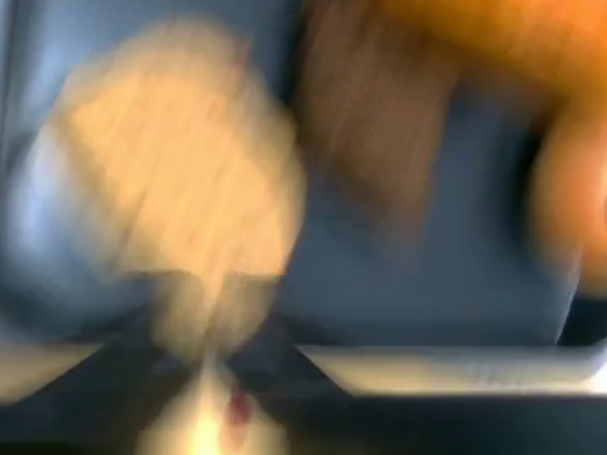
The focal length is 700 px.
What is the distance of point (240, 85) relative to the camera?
0.940 feet

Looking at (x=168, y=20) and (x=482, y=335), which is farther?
(x=482, y=335)

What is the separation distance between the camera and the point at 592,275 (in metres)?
0.40

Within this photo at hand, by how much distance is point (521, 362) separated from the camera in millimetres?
384

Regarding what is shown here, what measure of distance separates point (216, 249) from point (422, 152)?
0.330 ft

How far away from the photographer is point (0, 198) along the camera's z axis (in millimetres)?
241

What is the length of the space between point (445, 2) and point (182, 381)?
0.19 meters

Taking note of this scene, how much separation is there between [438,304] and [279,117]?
0.13 metres

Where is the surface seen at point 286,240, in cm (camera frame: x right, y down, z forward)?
(-0.7, 0.5, 27.3)

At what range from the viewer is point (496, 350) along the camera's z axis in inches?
14.75

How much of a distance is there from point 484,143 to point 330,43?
12.3 cm

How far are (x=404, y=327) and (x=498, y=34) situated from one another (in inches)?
5.89

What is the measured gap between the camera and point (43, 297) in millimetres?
251

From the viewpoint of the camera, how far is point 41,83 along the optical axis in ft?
0.81

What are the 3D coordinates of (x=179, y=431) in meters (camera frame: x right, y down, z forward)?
(-0.020, 0.032, 0.108)

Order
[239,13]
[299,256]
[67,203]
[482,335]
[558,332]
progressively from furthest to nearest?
[558,332] > [482,335] > [299,256] > [239,13] > [67,203]

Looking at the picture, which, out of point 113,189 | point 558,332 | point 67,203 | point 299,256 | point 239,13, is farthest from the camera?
point 558,332

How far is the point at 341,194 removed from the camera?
1.027ft

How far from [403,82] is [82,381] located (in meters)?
0.22

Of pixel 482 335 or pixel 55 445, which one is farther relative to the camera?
pixel 482 335

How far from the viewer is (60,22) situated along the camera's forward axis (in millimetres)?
249

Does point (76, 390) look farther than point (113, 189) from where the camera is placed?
No

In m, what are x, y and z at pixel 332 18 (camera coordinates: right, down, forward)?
(0.011, -0.084, 0.278)
